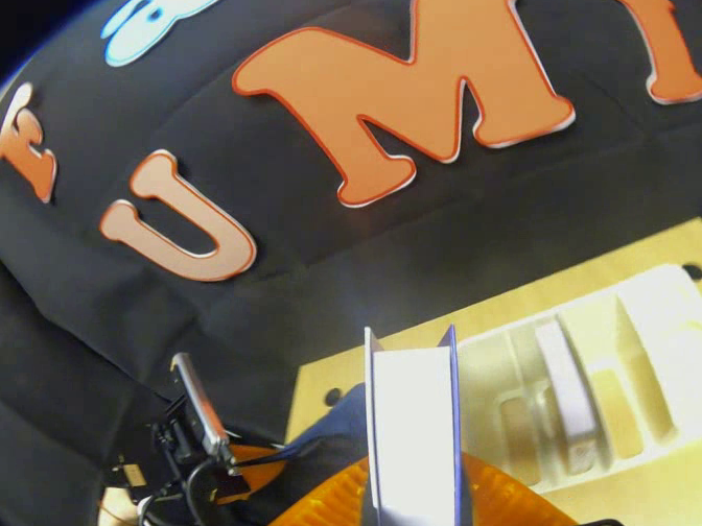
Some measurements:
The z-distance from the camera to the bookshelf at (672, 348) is 0.255m.
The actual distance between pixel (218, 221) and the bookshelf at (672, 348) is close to 0.675m.
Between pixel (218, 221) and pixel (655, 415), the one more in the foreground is pixel (655, 415).
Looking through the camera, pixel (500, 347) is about 0.420m away.
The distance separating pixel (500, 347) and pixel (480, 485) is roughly 0.376m.
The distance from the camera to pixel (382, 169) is 0.452m.
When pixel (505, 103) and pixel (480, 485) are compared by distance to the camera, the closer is pixel (480, 485).
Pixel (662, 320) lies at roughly 0.283m from the camera.
